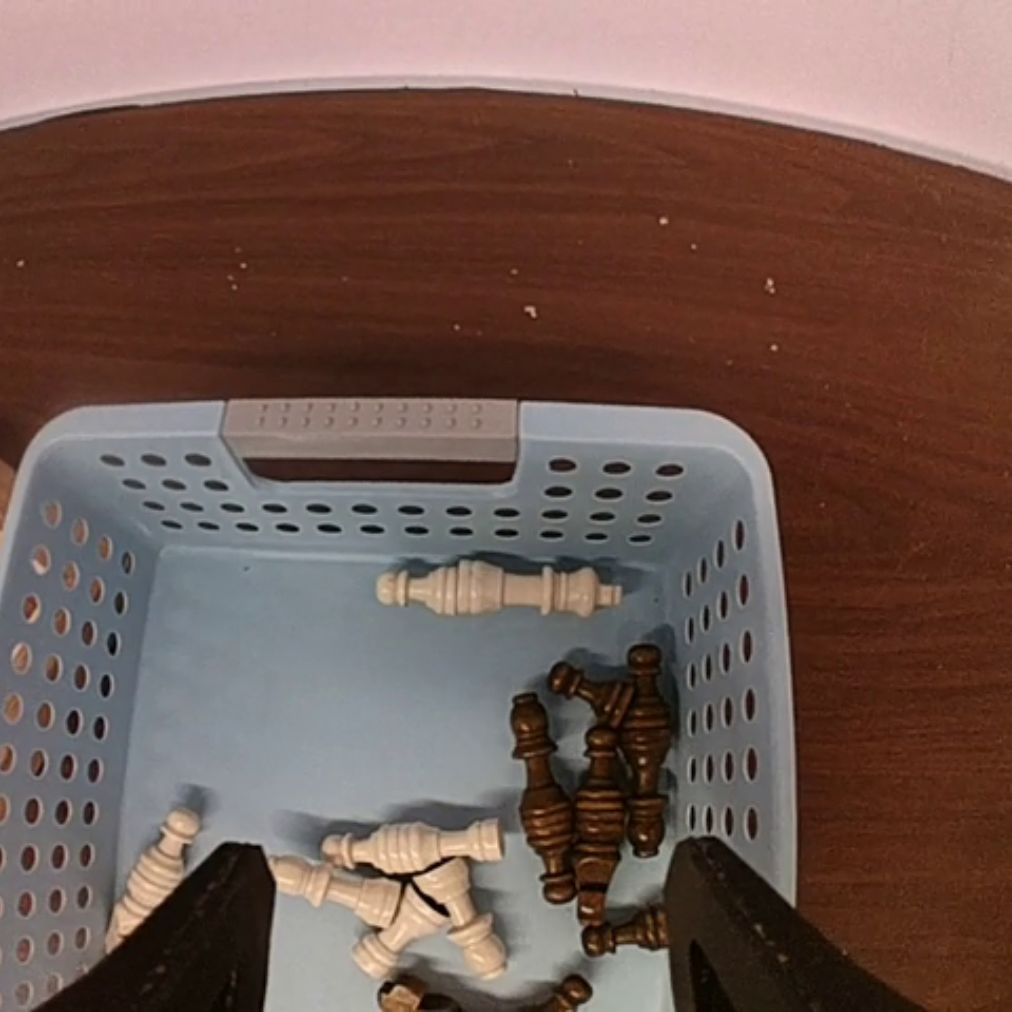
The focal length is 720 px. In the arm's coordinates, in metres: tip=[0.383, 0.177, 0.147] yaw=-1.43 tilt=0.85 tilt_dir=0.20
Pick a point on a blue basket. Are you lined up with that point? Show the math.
Blue basket: at (47, 633)
Spot straight below the gripper: (492, 845)
Error right in the picture ≈ -0.131 m
Error up in the picture ≈ 0.055 m
Picture right, in the arm's axes = (cos(yaw), sin(yaw)) = (cos(-1.43), sin(-1.43)) = (0.140, -0.990)
Picture up, in the arm's axes = (-sin(yaw), cos(yaw)) = (0.990, 0.140)
Move = error right × picture right + error up × picture up = -0.131 × (0.140, -0.990) + 0.055 × (0.990, 0.140) = (0.036, 0.137) m
New position = tip + move = (0.383, 0.177) + (0.036, 0.137) = (0.419, 0.314) m
Distance to move = √(0.036² + 0.137²) = 0.142 m
Lined up (within 0.02 m)? 0.142 ≥ 0.02, so no
